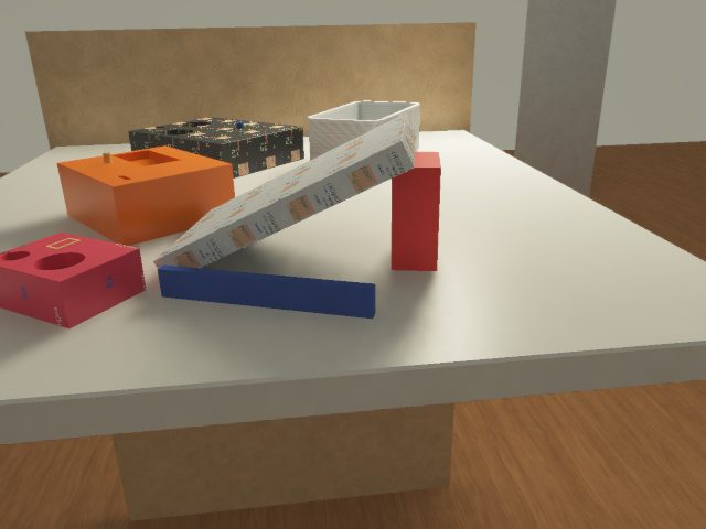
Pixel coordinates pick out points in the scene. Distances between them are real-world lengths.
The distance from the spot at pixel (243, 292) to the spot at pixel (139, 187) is 191 millimetres.
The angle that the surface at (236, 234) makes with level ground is 90°.
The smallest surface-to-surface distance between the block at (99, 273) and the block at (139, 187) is 62 millimetres.
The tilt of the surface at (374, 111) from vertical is 0°.
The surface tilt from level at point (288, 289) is 90°.
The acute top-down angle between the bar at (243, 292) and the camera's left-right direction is 15°.
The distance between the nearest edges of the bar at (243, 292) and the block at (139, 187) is 125 millimetres.
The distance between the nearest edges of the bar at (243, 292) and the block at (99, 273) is 19 millimetres.
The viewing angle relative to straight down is 68°.
